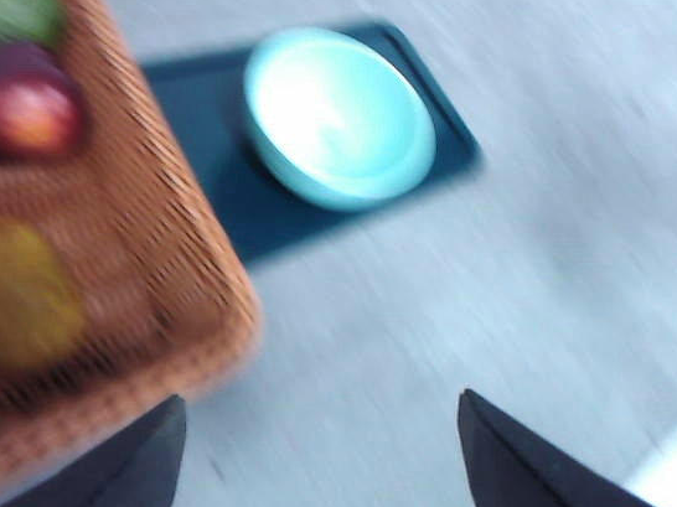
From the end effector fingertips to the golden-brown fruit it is 19 centimeters.
